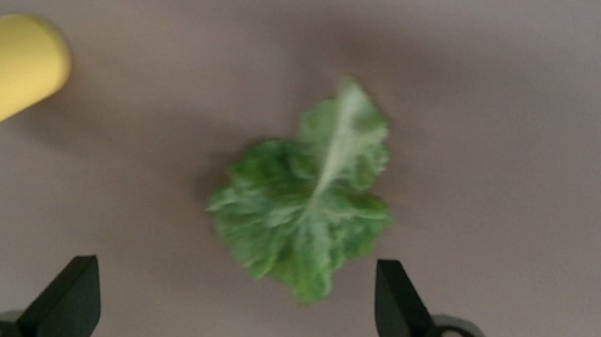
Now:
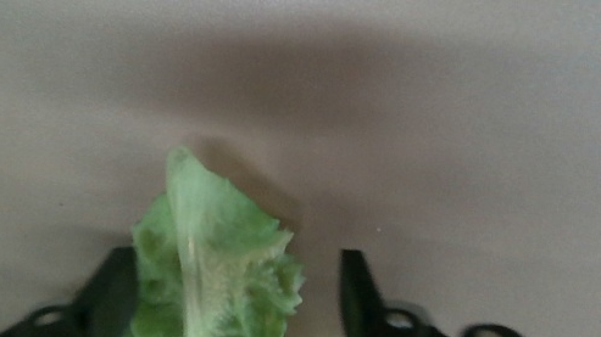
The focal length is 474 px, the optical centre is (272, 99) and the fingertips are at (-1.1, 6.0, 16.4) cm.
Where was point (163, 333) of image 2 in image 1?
[307, 170]
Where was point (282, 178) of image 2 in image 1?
[389, 103]
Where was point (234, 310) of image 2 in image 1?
[349, 165]
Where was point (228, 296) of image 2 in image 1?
[348, 157]
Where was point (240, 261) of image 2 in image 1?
[359, 141]
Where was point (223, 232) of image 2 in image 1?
[356, 123]
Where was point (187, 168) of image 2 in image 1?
[351, 88]
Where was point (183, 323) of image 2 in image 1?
[319, 167]
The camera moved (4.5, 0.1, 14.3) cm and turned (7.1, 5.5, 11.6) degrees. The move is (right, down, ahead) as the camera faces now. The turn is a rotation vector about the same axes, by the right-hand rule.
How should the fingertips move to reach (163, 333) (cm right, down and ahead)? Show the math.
In image 1: (307, 170)
Lens distortion: small
Without the rotation = (307, 170) rotated by (-7.1, -5.5, -11.6) degrees = (282, 227)
Shift in x = 282 − 163 = 119 px
Pixels from centre = 282 − 272 = 10 px
Depth = (focal length × move right − pixels from centre × move ahead) / shift = (474 × 4.5 − 10 × 14.3) / 119 = (2133 − 143) / 119 = 1990 / 119 = 16.7 cm
Right of the camera ≈ -3.9 cm
Down from the camera ≈ 8.4 cm
Offset = (right, down, depth) − fingertips = (-3.9, 8.4, 16.7) − (-1.1, 6.0, 16.4) = (-2.8, 2.4, 0.3) cm
Is that point where the fingertips would close? no
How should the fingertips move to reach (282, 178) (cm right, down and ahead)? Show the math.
In image 1: (389, 103)
Lens distortion: small
Without the rotation = (389, 103) rotated by (-7.1, -5.5, -11.6) degrees = (347, 142)
Shift in x = 347 − 282 = 65 px
Pixels from centre = 347 − 272 = 75 px
Depth = (focal length × move right − pixels from centre × move ahead) / shift = (474 × 4.5 − 75 × 14.3) / 65 = (2133 − 1072.5) / 65 = 1060.5 / 65 = 16.3 cm
Right of the camera = (x − centre x) × depth / focal length = (282 − 272) × 16.3 / 474 = 0.3 cm
Down from the camera = (y − centre y) × depth / focal length = (178 − 99) × 16.3 / 474 = 2.7 cm
Offset = (right, down, depth) − fingertips = (0.3, 2.7, 16.3) − (-1.1, 6.0, 16.4) = (1.4, -3.3, -0.1) cm
Is that point where the fingertips would close? no
